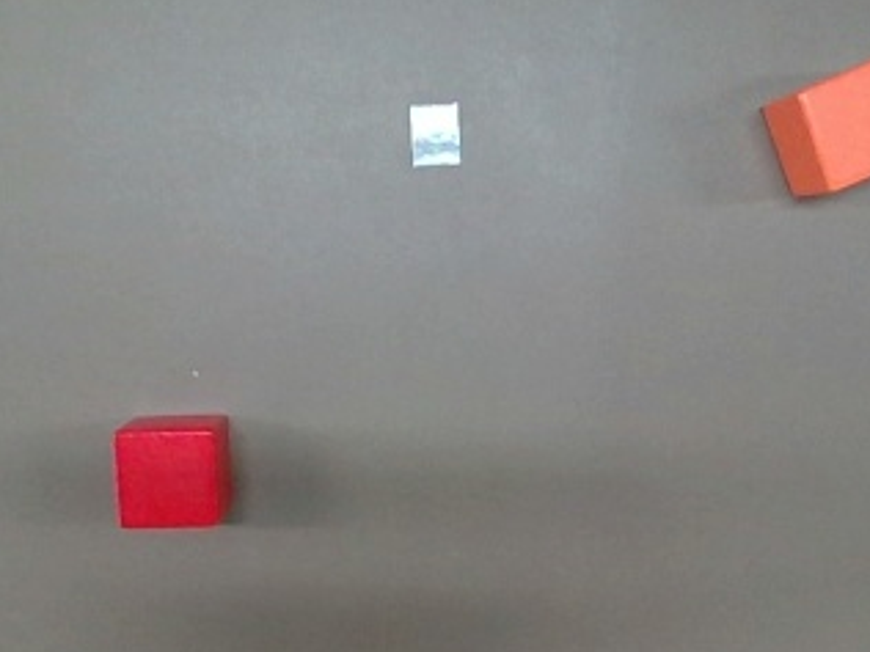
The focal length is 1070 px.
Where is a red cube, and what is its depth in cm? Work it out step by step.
Pixel: (174, 471)
Edge pixels: (114, 473), (232, 473)
Size in the image = 232 − 114 = 118 px
Real size ≈ 5.7 cm
Depth = focal length × real size / size in the image = 1070 × 5.7 / 118 = 51.7 cm
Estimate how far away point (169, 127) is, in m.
0.53
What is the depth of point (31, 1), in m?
0.52
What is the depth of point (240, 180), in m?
0.54
